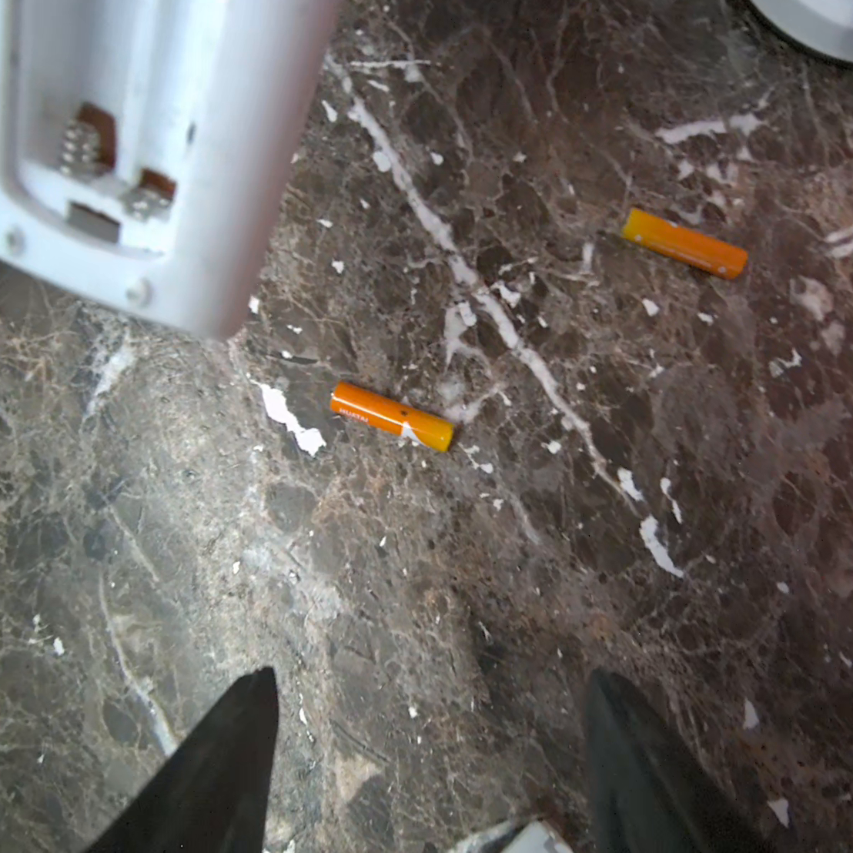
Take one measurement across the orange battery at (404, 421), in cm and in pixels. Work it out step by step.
Physical size ≈ 4.3 cm
Opposite edges: (333, 394), (451, 439)
Size in pixels = √((451 − 333)² + (439 − 394)²) = 126 px
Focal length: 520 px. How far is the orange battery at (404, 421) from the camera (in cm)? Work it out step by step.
Depth = focal length × physical size ÷ size in pixels = 520 × 4.3 ÷ 126 = 17.7 cm
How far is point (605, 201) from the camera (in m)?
0.193
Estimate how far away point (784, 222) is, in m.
0.192
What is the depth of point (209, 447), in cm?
18.4
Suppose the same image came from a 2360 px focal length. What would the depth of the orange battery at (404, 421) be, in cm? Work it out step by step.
Depth = focal length × physical size ÷ size in pixels = 2360 × 4.3 ÷ 126 = 80.5 cm
